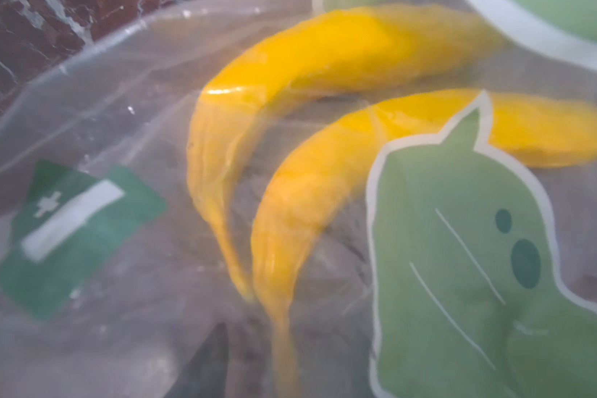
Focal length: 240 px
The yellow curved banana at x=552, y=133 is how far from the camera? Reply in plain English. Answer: The z-distance from the camera to the yellow curved banana at x=552, y=133 is 112 mm.
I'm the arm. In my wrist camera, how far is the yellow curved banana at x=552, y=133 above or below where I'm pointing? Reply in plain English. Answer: On the wrist cam picture, the yellow curved banana at x=552, y=133 is away from where the fingers aim, vertically, by 61 mm up.
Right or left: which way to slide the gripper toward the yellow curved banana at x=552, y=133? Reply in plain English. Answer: Compared with the jaws, the yellow curved banana at x=552, y=133 is off to the right.
